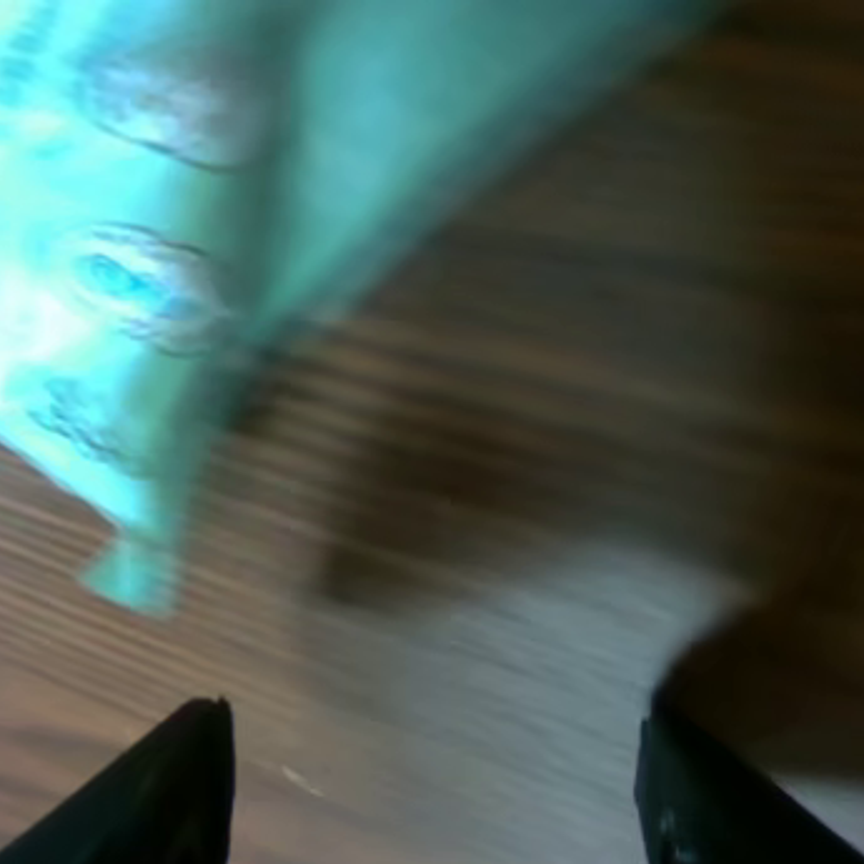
**Question:** Please check if the fingers are aligned to the teal packet at <176, 179> within 4 centimetres. (Y/N)
**Answer:** N

**Question:** Estimate how far from the lens the teal packet at <176, 179> is. Roughly is fine. Spell it out.
**Answer:** nine centimetres

